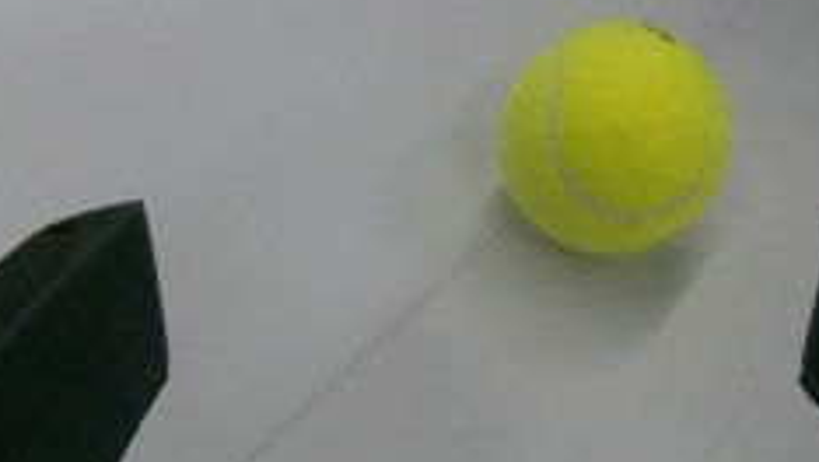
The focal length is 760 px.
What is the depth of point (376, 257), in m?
0.237
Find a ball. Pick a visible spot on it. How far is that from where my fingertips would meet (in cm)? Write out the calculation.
Where the fingertips would meet: at (471, 275), depth ≈ 10.8 cm
Ball: at (614, 138), depth ≈ 19.6 cm
Forward = object depth - fingertip depth = 19.6 - 10.8 = 8.8 cm
Right of the fingertips ≈ 4.1 cm
Down from the fingertips ≈ -3.9 cm
Total distance = sqrt(forward^2 + right^2 + down^2) = sqrt(8.8^2 + 4.1^2 + (-3.9)^2) = 10.5 cm
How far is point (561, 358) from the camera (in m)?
0.226
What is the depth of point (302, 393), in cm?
21.2
